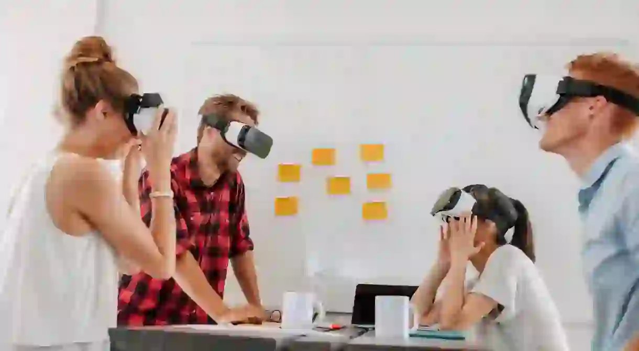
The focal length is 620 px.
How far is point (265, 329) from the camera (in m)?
1.346
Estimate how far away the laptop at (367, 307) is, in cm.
227.3
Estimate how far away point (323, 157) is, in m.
2.553
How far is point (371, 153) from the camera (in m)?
2.533
